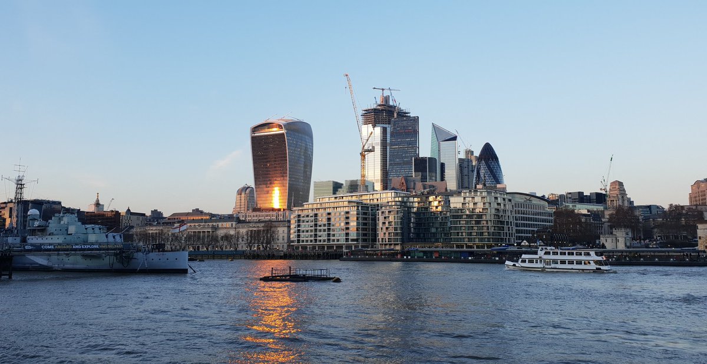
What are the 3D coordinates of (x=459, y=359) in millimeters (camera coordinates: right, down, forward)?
(7838, 13092, 40688)

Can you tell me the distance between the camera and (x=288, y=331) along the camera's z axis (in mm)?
51594

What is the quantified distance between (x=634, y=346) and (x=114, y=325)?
47.8 meters

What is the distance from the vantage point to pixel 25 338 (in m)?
48.7

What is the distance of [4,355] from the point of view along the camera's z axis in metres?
42.3

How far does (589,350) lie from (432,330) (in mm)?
13876

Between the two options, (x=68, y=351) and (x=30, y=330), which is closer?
(x=68, y=351)

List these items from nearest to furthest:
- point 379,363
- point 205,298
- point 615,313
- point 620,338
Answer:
1. point 379,363
2. point 620,338
3. point 615,313
4. point 205,298

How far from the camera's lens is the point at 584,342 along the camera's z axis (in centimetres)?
4647

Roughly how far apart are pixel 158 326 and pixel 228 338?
10166 millimetres

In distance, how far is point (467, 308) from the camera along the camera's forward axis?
65188mm

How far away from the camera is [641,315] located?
197 feet

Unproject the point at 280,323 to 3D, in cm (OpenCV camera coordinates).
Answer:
(-734, 1430, 5572)

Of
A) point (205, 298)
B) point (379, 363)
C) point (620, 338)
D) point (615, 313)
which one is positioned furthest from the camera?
point (205, 298)

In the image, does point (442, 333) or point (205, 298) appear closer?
point (442, 333)

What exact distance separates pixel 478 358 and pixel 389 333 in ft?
37.1

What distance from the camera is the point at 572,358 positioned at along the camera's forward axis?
40.9m

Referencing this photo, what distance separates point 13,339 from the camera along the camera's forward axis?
48156 mm

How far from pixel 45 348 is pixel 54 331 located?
752cm

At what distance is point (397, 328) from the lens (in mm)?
52844

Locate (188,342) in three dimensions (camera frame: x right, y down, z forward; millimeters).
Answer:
(-13964, 13614, 46812)

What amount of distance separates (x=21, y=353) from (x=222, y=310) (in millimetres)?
25063
